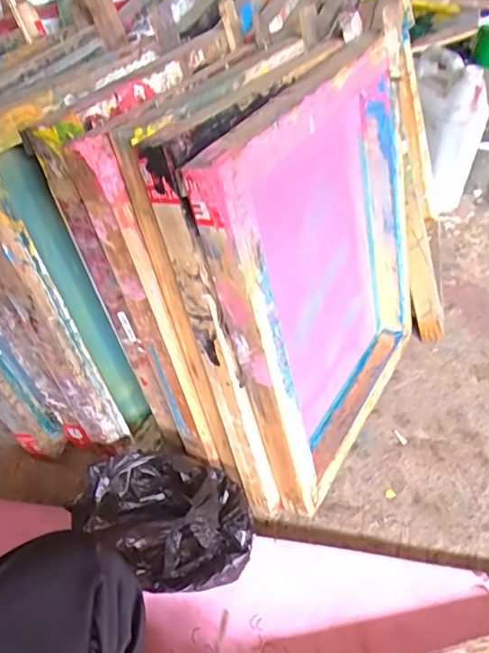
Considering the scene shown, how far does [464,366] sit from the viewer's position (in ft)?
2.980

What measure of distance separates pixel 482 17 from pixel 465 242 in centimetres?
120.1

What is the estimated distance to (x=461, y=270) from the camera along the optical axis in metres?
1.088

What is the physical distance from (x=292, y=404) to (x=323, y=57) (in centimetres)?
39.0

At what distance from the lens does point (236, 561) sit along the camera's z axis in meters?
0.603

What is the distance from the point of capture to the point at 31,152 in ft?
1.710

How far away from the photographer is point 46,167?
1.709 ft

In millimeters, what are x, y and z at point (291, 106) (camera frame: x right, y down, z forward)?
(43, -199, 499)

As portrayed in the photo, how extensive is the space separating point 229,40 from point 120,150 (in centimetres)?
29.8

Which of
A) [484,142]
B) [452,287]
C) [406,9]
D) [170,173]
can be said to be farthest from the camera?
[484,142]

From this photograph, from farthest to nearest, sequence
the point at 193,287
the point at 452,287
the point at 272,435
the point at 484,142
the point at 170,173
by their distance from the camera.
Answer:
the point at 484,142
the point at 452,287
the point at 272,435
the point at 193,287
the point at 170,173

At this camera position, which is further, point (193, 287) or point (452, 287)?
point (452, 287)

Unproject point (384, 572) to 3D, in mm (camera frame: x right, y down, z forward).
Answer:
(161, 283, 643)

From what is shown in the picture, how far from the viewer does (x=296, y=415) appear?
0.613m

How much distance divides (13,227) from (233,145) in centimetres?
22.4

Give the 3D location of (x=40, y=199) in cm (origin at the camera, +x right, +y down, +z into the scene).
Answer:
(-21.2, -13.3, 57.2)

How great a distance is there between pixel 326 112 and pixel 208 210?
0.602ft

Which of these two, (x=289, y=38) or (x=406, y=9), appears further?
(x=406, y=9)

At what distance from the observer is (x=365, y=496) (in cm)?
73.5

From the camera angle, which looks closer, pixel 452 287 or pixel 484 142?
pixel 452 287

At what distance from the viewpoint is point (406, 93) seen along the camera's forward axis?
0.970m

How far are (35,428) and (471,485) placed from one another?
22.72 inches

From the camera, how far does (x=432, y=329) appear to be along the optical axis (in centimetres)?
91.0
